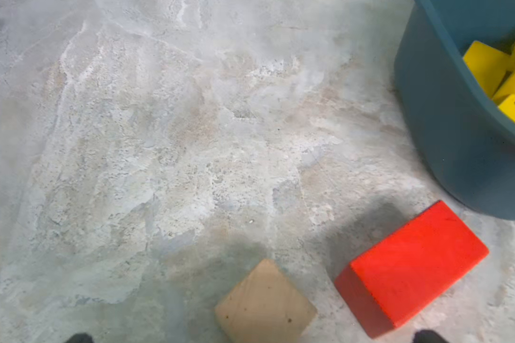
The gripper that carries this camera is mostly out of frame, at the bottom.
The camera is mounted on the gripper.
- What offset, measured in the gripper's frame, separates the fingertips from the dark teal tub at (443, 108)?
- It needs 0.096 m to the right, 0.037 m up and 0.092 m forward.
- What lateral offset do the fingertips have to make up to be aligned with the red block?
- That's 0.064 m to the right.
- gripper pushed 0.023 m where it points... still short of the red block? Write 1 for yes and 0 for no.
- 1
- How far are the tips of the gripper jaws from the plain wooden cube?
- About 0.025 m.
